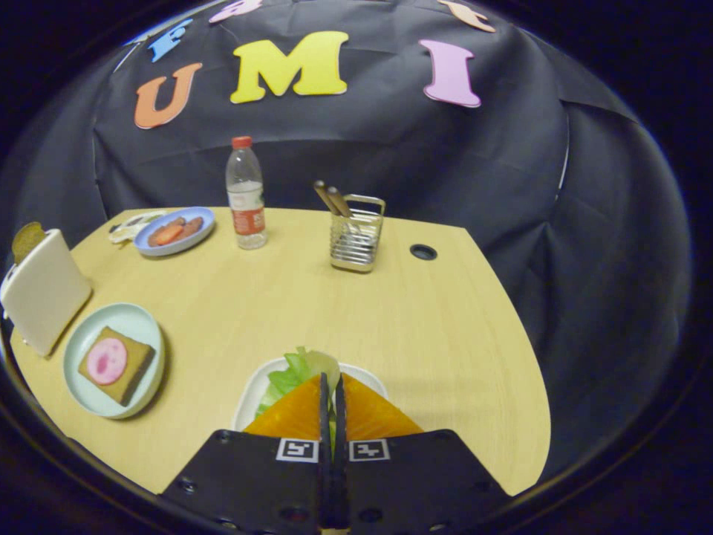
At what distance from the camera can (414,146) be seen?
0.581 meters

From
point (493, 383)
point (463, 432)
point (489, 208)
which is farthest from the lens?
point (489, 208)

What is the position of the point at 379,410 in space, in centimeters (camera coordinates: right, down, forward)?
(1.3, 7.6, 9.2)

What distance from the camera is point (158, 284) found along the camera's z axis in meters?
0.305

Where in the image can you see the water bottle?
(245,195)

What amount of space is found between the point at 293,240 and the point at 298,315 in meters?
0.221

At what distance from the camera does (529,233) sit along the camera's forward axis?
65.8 cm

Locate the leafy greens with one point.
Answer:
(292, 371)

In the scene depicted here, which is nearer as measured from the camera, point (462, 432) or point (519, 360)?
point (462, 432)

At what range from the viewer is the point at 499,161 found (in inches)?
22.11

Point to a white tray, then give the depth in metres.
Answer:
(251,397), 0.181 metres

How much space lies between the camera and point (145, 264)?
345mm

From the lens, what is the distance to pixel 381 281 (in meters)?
0.373

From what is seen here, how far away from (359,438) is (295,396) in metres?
0.047

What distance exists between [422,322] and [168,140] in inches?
38.12

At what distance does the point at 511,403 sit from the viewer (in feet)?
0.607

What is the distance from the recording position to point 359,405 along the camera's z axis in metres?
0.098

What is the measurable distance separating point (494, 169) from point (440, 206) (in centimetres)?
23.4

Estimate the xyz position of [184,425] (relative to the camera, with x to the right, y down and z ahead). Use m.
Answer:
(-0.161, 0.176, 0.131)

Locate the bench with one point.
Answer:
(314, 311)
